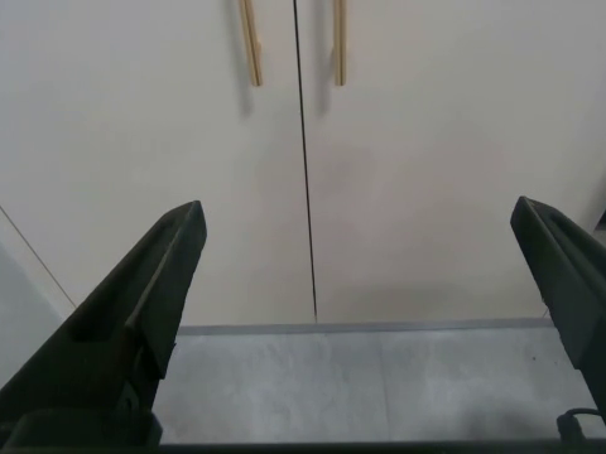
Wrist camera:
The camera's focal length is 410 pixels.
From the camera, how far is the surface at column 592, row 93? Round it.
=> Approximately 39 cm.
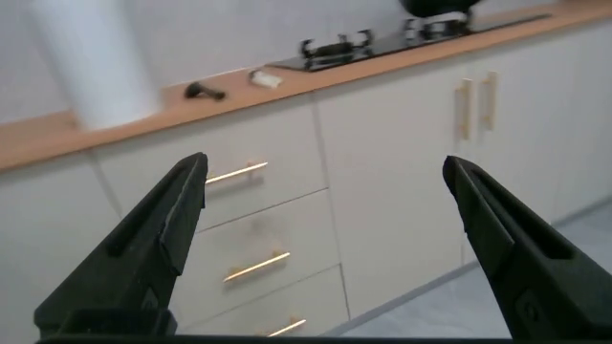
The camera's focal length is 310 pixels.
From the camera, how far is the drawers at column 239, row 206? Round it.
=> Approximately 63 cm.
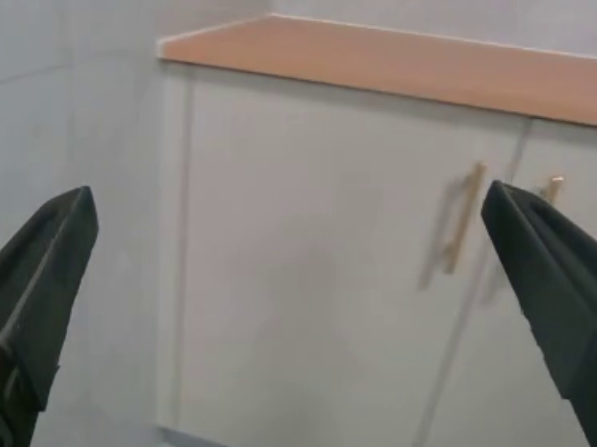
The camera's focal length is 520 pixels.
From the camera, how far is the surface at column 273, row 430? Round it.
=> Approximately 82 cm.
